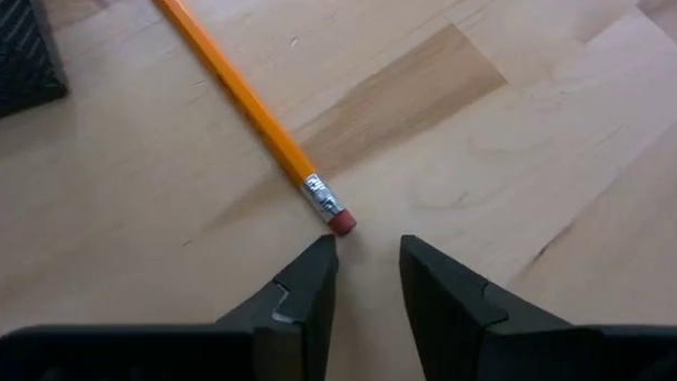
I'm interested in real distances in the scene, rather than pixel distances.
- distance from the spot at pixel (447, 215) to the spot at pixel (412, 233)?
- A string stretched from the spot at pixel (447, 215) to the spot at pixel (412, 233) would measure 13 mm.
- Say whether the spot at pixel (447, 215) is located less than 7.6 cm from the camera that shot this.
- no
